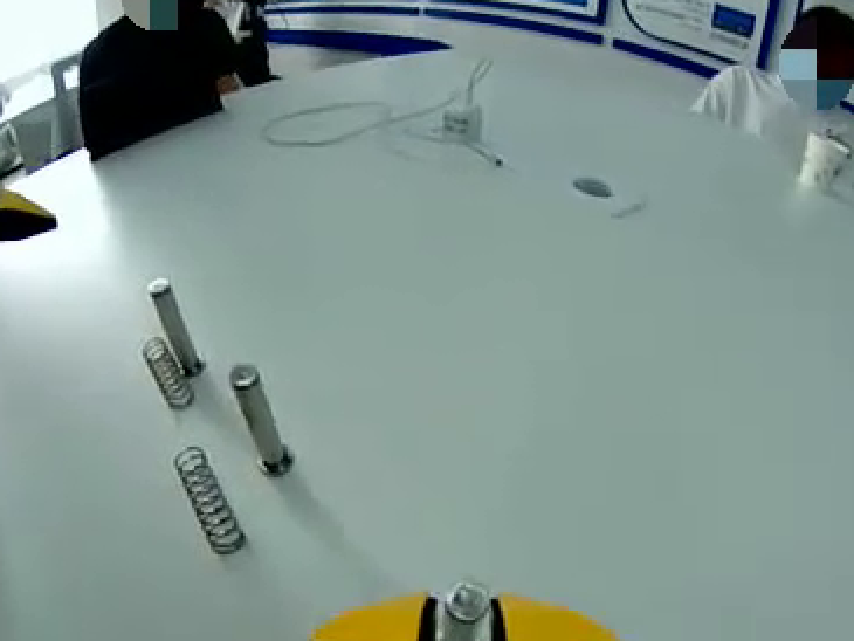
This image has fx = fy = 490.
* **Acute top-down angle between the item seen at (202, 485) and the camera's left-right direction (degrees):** 54
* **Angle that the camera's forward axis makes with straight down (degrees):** 50
